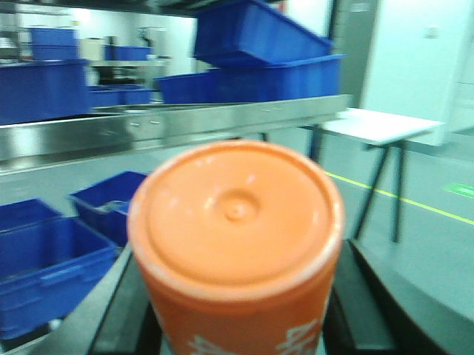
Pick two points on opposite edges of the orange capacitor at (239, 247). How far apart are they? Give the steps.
Physical size ~ 4.4 cm
Opposite edges: (132, 247), (341, 247)
Apparent size = 341 - 132 = 209 px
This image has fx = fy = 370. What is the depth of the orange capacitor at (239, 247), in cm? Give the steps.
Depth = focal length * physical size / apparent size = 370 * 4.4 / 209 = 7.8 cm
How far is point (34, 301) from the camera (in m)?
1.138
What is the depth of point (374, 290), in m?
0.087
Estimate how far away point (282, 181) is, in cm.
8.5
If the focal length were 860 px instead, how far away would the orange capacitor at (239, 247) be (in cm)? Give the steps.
Depth = focal length * physical size / apparent size = 860 * 4.4 / 209 = 18.1 cm
